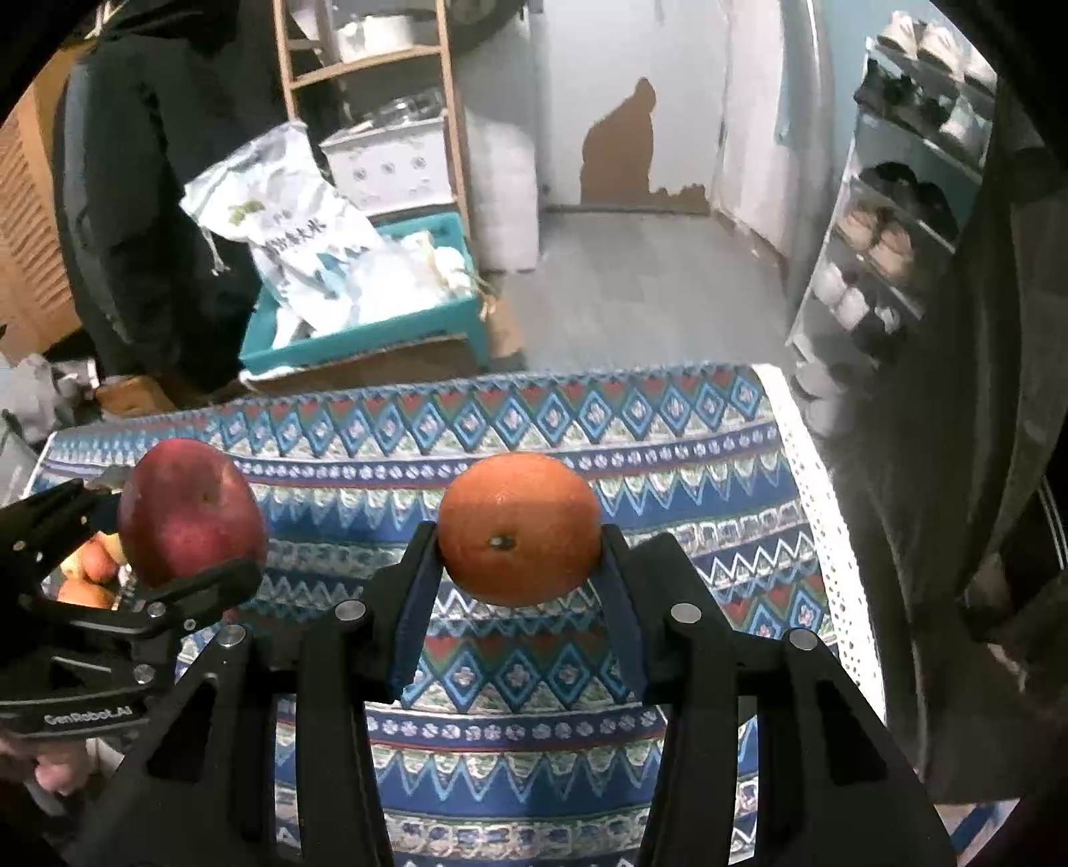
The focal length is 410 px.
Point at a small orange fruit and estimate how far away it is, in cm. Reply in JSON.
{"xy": [517, 522], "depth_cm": 9.3}
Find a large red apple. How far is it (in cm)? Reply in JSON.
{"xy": [191, 516], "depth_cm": 11.3}
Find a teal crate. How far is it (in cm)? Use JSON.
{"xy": [458, 317], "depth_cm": 51.5}
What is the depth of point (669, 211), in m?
1.462
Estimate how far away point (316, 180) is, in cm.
50.1
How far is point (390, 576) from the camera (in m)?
0.088
